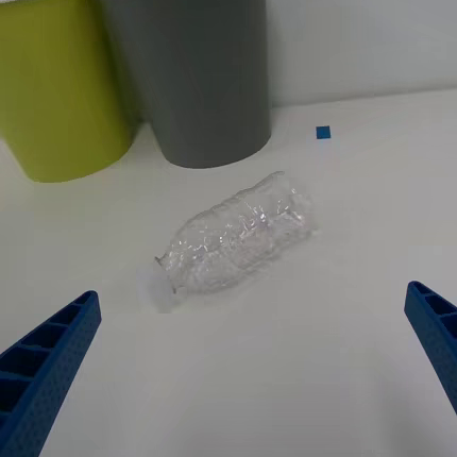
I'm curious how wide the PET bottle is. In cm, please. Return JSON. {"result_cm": 7.0}
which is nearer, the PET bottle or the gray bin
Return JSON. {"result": "PET bottle"}
